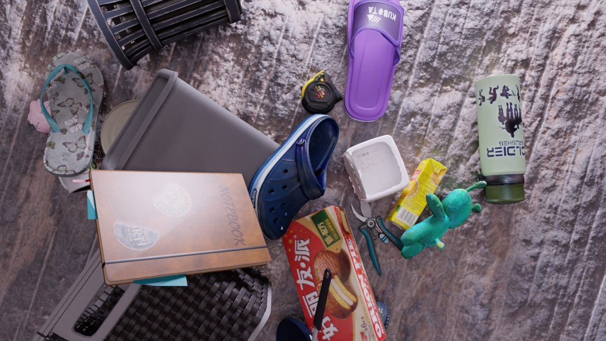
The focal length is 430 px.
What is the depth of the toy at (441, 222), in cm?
77.5
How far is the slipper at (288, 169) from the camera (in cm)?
75.0
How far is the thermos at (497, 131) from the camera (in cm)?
79.8
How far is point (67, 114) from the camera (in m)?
0.73
